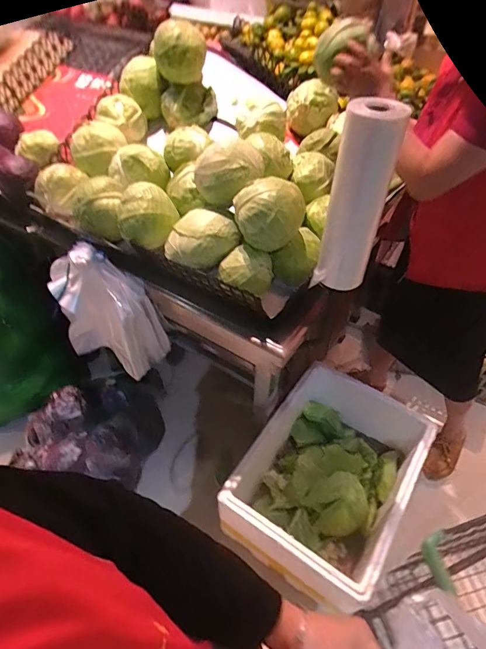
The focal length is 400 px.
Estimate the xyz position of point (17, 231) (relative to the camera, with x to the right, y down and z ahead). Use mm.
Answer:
(-716, -296, 1281)

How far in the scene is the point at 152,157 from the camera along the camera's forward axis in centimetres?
99.3

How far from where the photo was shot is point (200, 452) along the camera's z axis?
1563 mm

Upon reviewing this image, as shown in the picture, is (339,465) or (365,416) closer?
(339,465)

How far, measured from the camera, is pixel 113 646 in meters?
0.203

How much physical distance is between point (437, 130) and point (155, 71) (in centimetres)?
70.6

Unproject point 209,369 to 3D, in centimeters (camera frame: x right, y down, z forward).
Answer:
(-14.1, 18.9, 168.7)

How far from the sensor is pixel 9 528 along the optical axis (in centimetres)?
19.4

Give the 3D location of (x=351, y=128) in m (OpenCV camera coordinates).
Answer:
(0.171, -0.307, 0.632)

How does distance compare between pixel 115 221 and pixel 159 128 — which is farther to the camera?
pixel 159 128

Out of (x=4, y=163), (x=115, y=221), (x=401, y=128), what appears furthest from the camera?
(x=4, y=163)

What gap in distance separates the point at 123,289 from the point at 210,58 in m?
0.666

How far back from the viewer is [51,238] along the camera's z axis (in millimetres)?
1257

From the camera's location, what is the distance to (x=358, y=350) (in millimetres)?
1871

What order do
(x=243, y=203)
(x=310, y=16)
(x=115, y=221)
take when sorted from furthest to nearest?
(x=310, y=16) > (x=115, y=221) > (x=243, y=203)

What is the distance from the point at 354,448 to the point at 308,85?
116.4 cm

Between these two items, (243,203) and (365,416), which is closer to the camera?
(243,203)

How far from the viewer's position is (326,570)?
1017 mm

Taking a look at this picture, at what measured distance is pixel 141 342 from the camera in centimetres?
119.6

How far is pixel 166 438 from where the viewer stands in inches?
62.69

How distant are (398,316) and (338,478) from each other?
561 millimetres

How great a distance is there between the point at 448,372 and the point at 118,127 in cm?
124.1

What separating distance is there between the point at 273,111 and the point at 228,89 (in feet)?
0.742
